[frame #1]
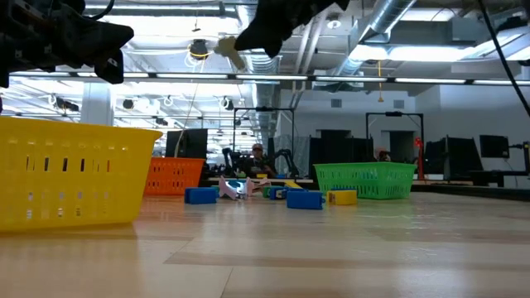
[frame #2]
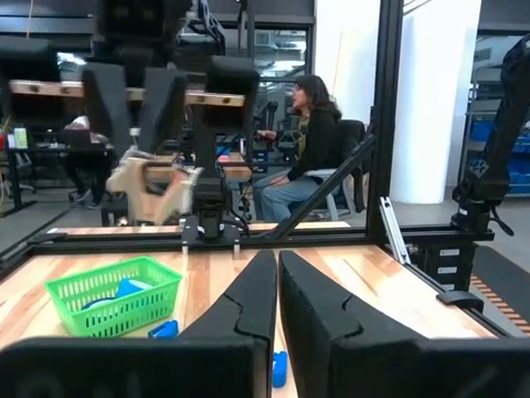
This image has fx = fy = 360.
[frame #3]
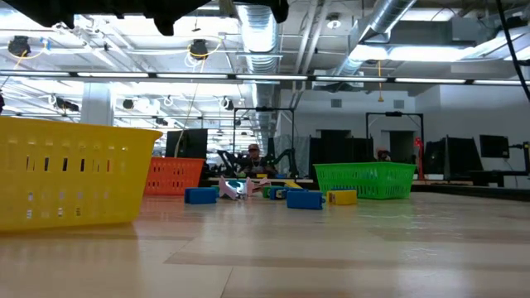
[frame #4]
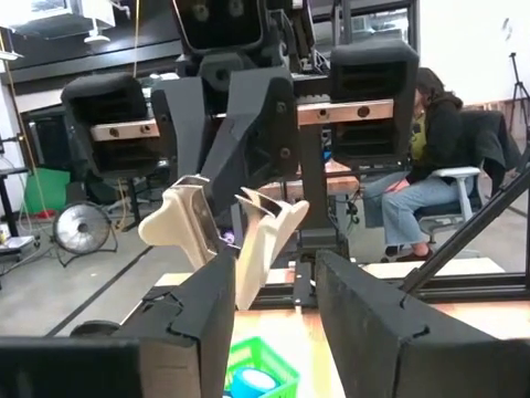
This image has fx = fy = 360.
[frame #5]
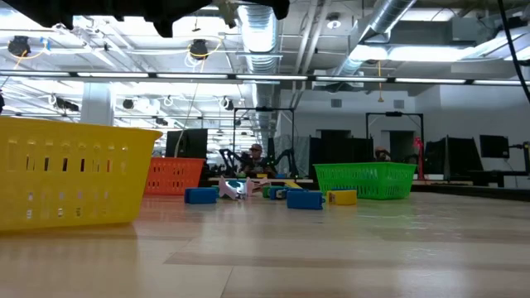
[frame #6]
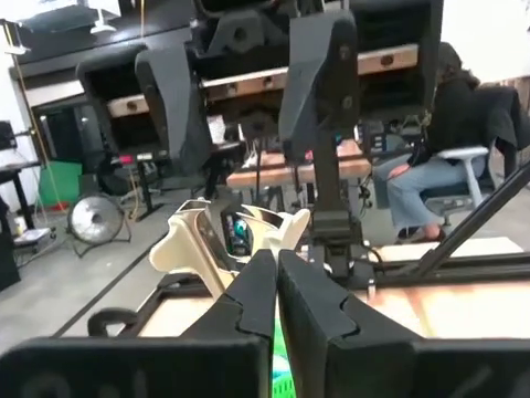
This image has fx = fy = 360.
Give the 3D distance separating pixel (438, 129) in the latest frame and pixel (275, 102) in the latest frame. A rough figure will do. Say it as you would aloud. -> seven feet
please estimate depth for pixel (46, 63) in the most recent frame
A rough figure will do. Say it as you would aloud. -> seventeen feet
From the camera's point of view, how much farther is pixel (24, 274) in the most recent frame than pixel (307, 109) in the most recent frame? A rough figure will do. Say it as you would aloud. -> ten feet
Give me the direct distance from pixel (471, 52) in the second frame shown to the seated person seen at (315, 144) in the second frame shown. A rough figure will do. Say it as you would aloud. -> eleven feet
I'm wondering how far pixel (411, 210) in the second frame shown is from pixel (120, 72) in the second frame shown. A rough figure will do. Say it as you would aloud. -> fifteen feet
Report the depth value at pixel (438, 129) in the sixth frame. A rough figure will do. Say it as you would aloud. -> seven feet
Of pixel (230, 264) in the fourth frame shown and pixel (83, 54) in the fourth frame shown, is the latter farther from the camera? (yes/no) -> yes
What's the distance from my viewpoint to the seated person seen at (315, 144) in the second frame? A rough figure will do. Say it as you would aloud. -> eight feet
